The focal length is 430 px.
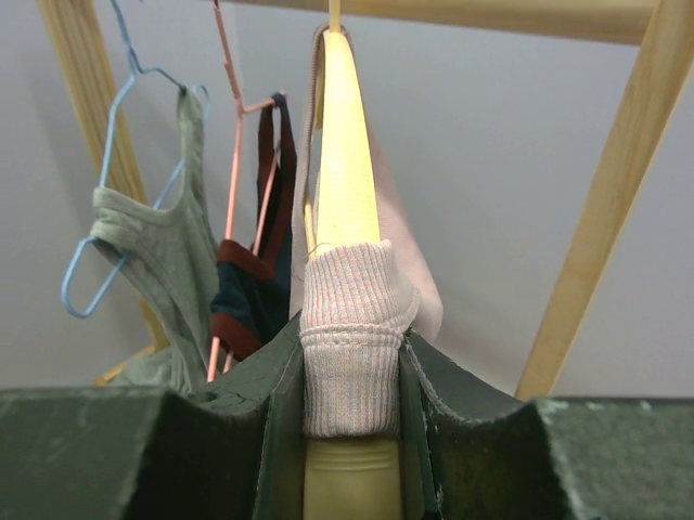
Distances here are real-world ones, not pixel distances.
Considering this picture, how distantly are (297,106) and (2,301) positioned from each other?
0.496 metres

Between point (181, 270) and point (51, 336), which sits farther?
point (51, 336)

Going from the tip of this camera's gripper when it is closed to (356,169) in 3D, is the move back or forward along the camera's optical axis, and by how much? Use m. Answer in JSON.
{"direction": "back", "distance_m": 0.024}

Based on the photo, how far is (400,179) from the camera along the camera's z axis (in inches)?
24.25

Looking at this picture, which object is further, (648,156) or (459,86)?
(459,86)

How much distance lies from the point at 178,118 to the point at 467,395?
511 mm

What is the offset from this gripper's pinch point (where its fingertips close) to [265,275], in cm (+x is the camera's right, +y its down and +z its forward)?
(-7.8, -1.0, 22.6)

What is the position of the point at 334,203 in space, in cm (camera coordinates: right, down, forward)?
(-0.6, -1.7, 11.7)

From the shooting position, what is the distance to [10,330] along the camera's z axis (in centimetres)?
58.4

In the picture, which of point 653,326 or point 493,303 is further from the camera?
point 493,303

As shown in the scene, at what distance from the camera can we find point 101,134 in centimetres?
48.0

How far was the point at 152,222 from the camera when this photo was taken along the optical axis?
39.5 cm

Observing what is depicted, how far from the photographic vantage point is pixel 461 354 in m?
0.690

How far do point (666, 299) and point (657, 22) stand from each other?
0.411 metres

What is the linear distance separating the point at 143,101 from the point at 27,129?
152mm

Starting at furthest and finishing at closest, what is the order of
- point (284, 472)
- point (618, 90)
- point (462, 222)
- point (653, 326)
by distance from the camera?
point (462, 222)
point (653, 326)
point (618, 90)
point (284, 472)

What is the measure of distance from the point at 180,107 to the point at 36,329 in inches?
15.66

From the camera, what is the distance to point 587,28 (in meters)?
0.166

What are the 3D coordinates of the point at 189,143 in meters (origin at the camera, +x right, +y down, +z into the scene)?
(-0.193, -0.143, 0.491)

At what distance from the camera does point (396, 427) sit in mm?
100

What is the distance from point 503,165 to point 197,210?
1.213 ft

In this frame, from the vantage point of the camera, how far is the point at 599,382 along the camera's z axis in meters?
0.553

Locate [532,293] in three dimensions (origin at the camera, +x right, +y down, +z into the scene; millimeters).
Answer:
(233, 35, 559)

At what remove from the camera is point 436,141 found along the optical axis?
55.2 cm

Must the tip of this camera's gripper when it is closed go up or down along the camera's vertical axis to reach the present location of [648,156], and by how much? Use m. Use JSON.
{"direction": "up", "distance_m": 0.060}

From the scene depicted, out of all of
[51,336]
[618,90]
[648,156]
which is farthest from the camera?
[51,336]

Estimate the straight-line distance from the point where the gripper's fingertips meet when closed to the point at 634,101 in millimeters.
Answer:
130
